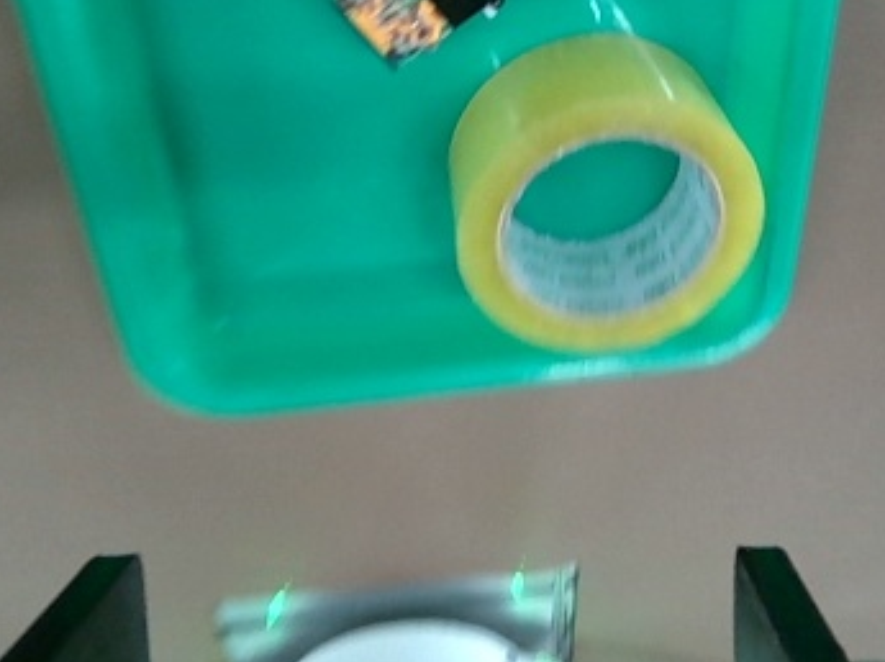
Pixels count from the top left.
| width (the tape) | 10.6 centimeters |
| distance camera to the tape | 38.6 centimeters |
